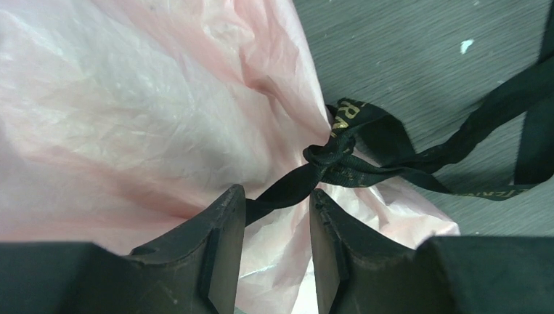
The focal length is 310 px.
<question>What is the depth value of the point at (192,259)? Roughly is fine. Spell it out.</question>
<answer>Six centimetres.</answer>
<question>Tell me how much more distant the point at (274,221) is than the point at (330,264). Roughly is fine. Spell it out.</question>
<answer>Eight centimetres.</answer>
<question>Who is nearer to the camera, the point at (380,17) or the point at (351,147)?</question>
<answer>The point at (351,147).</answer>
